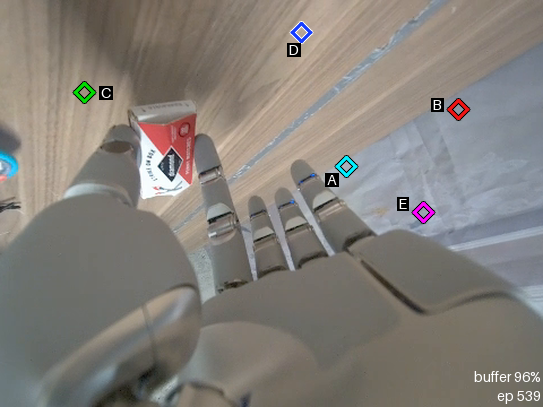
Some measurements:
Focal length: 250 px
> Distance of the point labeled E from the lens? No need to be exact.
Roughly 46 centimetres
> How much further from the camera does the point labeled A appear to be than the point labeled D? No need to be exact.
Roughly 37 centimetres
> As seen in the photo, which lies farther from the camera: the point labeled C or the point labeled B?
The point labeled B
